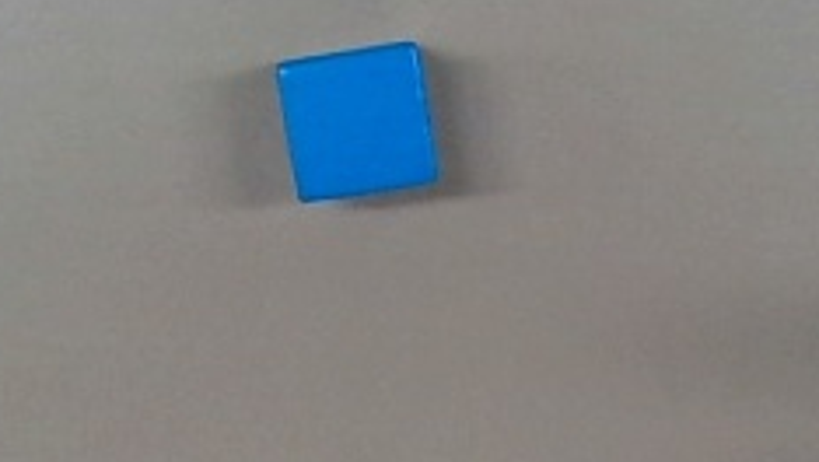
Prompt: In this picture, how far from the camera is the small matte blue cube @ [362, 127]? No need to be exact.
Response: About 47 cm.

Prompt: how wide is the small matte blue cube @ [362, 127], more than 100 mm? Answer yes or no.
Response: No.

